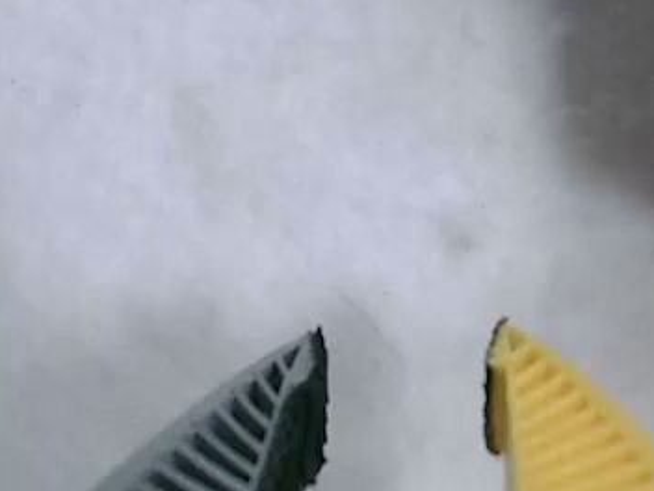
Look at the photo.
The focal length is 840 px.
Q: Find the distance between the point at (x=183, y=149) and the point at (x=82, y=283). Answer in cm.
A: 3.1
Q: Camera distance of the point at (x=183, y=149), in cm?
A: 16.5
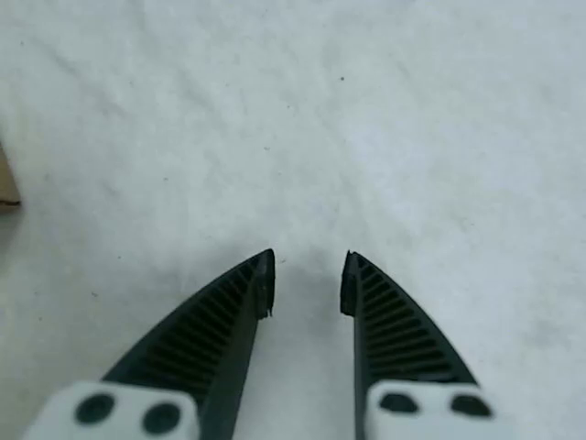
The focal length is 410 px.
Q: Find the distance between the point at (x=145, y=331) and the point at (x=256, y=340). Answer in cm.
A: 4.0
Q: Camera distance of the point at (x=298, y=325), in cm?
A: 14.3
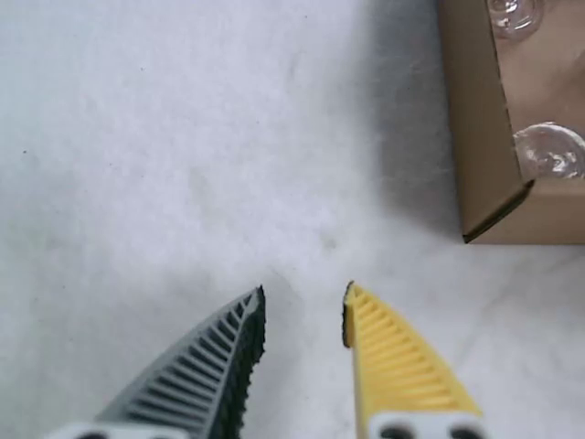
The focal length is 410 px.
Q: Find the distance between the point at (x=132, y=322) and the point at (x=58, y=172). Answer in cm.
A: 6.5
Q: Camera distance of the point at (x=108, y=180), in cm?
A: 16.1
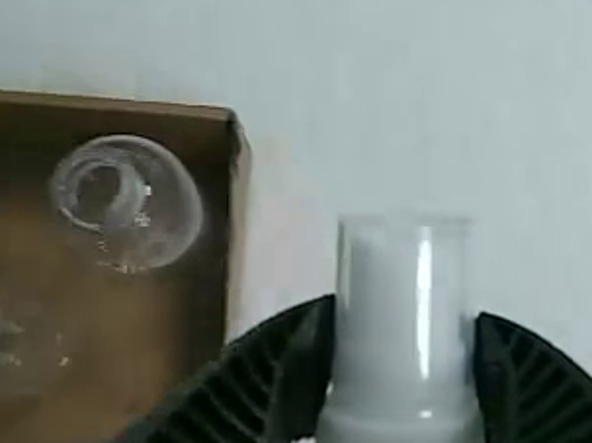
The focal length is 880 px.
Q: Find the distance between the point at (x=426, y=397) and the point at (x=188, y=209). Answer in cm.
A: 22.3
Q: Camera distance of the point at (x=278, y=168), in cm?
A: 35.1
